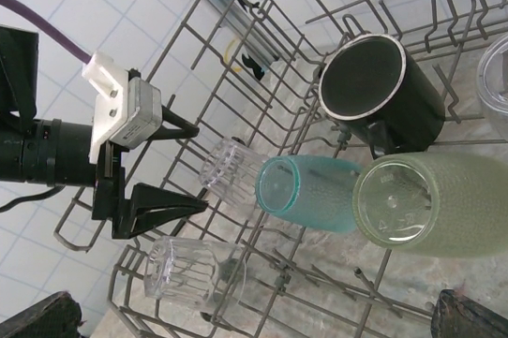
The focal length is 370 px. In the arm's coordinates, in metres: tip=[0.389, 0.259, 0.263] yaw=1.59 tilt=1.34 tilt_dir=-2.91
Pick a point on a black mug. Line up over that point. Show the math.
Black mug: at (375, 88)
Spot straight below the gripper: below the picture
Error right in the picture ≈ 0.032 m
Error up in the picture ≈ 0.213 m
Picture right, in the arm's axes = (cos(yaw), sin(yaw)) = (cos(1.59), sin(1.59)) = (-0.019, 1.000)
Picture up, in the arm's axes = (-sin(yaw), cos(yaw)) = (-1.000, -0.019)
Move = error right * picture right + error up * picture up = 0.032 * (-0.019, 1.000) + 0.213 * (-1.000, -0.019) = (-0.214, 0.028) m
Goal = tip + move = (0.389, 0.259) + (-0.214, 0.028) = (0.175, 0.287) m
Length of the move = sqrt((-0.214)^2 + 0.028^2) = 0.216 m
Lined up before the move (within 0.02 m)? 0.216 >= 0.02, so no
